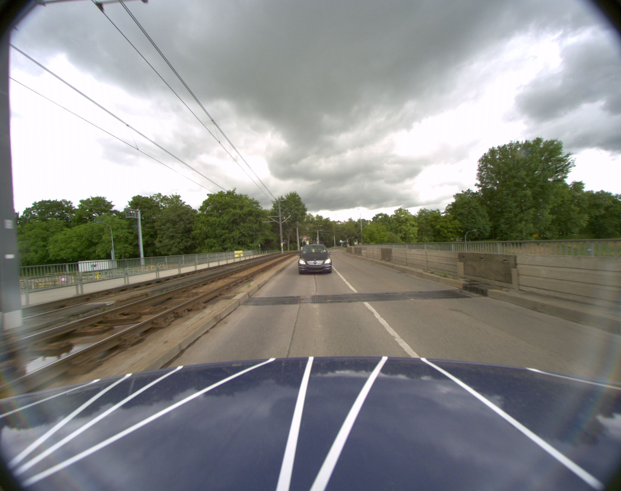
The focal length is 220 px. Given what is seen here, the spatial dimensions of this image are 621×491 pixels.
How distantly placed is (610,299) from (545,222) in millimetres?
95895

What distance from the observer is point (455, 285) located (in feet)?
23.4

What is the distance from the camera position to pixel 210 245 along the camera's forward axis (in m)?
44.3

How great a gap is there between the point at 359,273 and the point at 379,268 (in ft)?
8.16

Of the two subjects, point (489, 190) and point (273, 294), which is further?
point (489, 190)

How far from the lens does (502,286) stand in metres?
5.72

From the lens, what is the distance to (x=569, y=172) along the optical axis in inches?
2572

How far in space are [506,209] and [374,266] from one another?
8234 centimetres

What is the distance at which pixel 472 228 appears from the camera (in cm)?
6899

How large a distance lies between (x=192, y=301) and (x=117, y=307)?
1.80m

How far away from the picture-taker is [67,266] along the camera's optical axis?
1108 centimetres

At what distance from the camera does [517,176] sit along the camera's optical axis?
219ft

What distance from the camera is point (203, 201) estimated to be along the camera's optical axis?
49766 mm

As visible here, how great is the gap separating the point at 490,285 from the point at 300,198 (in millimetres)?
58303

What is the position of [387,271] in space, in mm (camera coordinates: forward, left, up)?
(12036, -4197, -1312)

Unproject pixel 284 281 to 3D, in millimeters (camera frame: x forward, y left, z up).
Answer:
(10364, 1308, -1575)

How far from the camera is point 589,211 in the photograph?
73226 millimetres

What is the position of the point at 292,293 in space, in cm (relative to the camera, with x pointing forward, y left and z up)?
(757, 67, -158)

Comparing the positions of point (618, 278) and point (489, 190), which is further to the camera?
point (489, 190)

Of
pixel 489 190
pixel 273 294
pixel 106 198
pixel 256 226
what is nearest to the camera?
pixel 273 294

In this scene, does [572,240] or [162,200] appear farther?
[572,240]

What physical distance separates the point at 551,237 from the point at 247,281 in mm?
108665

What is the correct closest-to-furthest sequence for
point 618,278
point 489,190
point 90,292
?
1. point 618,278
2. point 90,292
3. point 489,190
